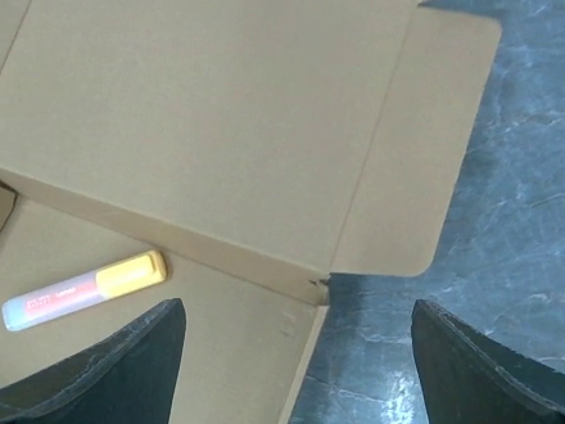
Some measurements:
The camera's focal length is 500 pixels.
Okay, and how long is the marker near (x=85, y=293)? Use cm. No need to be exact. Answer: I'd guess 12 cm.
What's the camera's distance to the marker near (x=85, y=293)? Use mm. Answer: Roughly 342 mm.
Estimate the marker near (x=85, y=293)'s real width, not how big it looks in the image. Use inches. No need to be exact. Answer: Close to 1 in.
